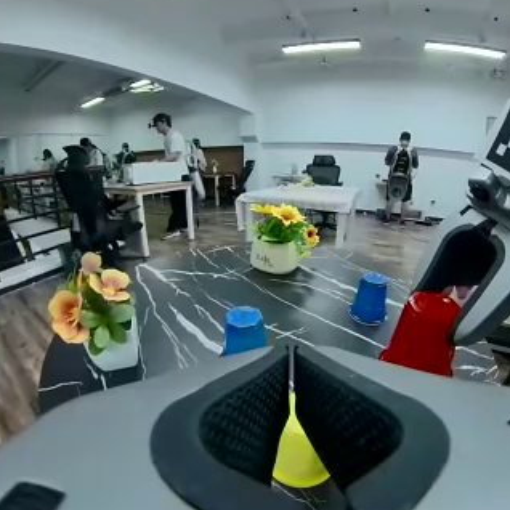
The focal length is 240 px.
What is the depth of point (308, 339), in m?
0.376
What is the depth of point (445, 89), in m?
3.891
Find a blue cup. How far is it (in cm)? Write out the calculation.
Position in the image: (244, 323)
Edge pixels: (225, 331), (265, 331)
Size in the image = 265 - 225 = 40 px
Real size ≈ 5.1 cm
Distance = focal length * real size / size in the image = 240 * 5.1 / 40 = 30.6 cm
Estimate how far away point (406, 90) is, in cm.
414.7
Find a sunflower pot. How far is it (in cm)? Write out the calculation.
Position in the image: (268, 257)
Edge pixels: (250, 253), (298, 260)
Size in the image = sqrt((298 - 250)^2 + (260 - 253)^2) = 49 px
Real size ≈ 12.4 cm
Distance = focal length * real size / size in the image = 240 * 12.4 / 49 = 60.7 cm
